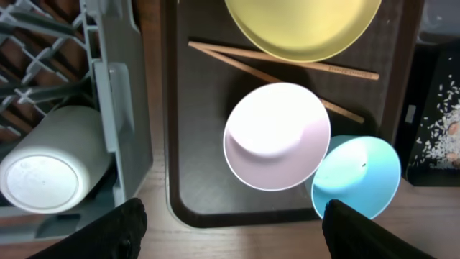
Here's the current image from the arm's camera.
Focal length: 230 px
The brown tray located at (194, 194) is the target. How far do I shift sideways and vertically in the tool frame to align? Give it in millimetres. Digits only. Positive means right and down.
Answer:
-48, 133
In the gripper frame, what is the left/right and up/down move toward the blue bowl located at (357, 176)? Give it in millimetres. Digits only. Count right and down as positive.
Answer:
179, 133
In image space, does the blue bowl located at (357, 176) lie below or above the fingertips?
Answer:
above
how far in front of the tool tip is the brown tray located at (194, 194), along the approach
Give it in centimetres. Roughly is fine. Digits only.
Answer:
16
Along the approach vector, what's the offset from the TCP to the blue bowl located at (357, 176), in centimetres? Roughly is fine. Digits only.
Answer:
20
